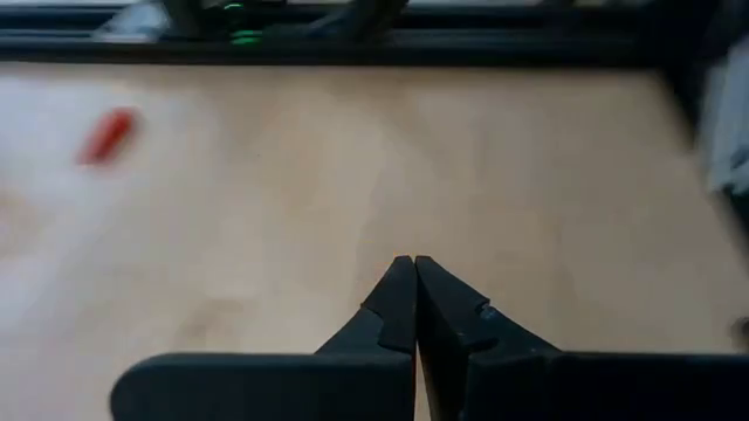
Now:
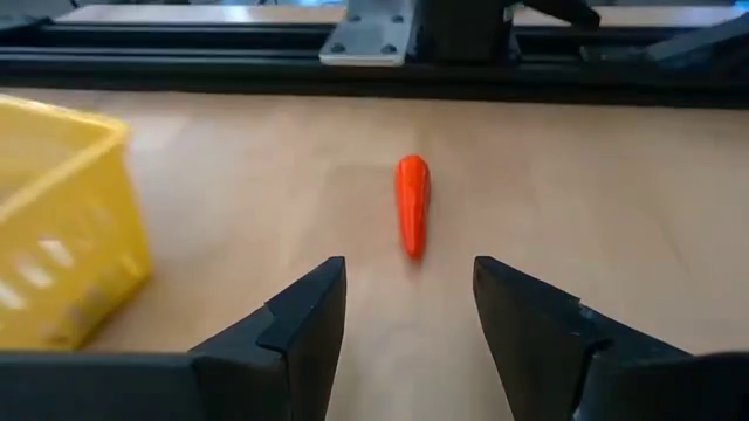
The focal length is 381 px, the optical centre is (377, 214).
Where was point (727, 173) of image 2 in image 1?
[310, 129]
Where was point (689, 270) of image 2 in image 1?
[224, 185]
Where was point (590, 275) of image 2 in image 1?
[169, 187]
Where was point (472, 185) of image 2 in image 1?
[154, 136]
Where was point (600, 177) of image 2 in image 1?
[233, 131]
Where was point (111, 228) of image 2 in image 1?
out of view
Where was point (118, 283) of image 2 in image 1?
out of view
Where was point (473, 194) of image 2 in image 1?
[149, 142]
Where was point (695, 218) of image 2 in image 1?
[260, 157]
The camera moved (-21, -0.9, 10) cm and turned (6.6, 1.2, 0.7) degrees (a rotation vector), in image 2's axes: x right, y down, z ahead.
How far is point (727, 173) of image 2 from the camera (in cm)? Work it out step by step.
In image 1: (310, 129)
Lens distortion: small
With the camera's turn undone = (310, 129) rotated by (-6.6, -1.2, -0.7) degrees = (302, 175)
Parallax in x = 302 - 727 = -425 px
Pixels from centre = 302 - 377 = -75 px
Depth = (focal length · move right - pixels from centre · move ahead) / parallax = (381 · (-21) - (-75) · 10) / (-425) = (-8001 - (-750)) / (-425) = -7251 / (-425) = 17.1 cm
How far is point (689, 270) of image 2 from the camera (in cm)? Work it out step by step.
In image 1: (224, 185)
Lens distortion: small
With the camera's turn undone = (224, 185) rotated by (-6.6, -1.2, -0.7) degrees = (215, 231)
Parallax in x = 215 - 689 = -474 px
Pixels from centre = 215 - 377 = -162 px
Depth = (focal length · move right - pixels from centre · move ahead) / parallax = (381 · (-21) - (-162) · 10) / (-474) = (-8001 - (-1620)) / (-474) = -6381 / (-474) = 13.5 cm
